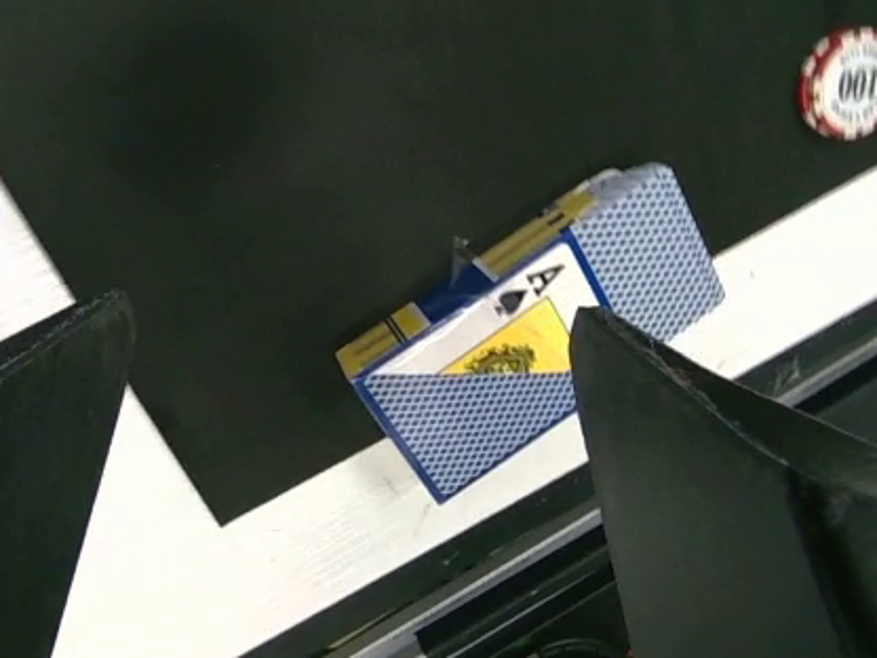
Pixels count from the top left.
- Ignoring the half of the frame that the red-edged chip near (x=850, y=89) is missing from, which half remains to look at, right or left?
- right
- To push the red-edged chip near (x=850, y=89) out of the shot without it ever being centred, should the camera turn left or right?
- left
